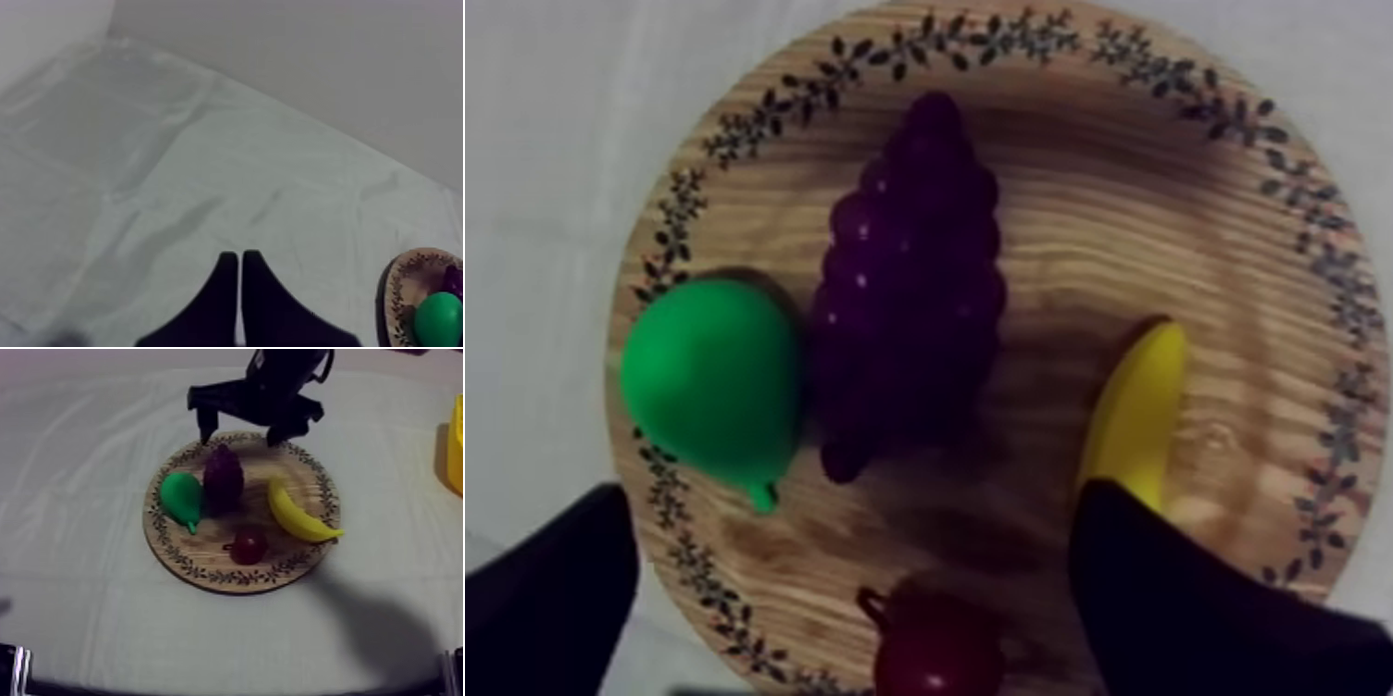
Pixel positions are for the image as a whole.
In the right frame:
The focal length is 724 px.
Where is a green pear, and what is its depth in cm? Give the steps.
Position in the image: (712, 380)
Opposite edges: (677, 460), (775, 301)
Span in the image = √((775 - 677)² + (460 - 301)²) = 187 px
Real span ≈ 6.5 cm
Depth = focal length · real span / span in the image = 724 · 6.5 / 187 = 25.2 cm
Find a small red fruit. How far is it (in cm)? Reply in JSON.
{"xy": [934, 644], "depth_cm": 23.0}
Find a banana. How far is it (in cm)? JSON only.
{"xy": [1138, 417], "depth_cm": 21.9}
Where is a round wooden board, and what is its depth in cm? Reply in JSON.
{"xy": [1240, 278], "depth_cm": 22.9}
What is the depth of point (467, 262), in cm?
32.0
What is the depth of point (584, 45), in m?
0.29
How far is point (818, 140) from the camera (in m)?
0.26
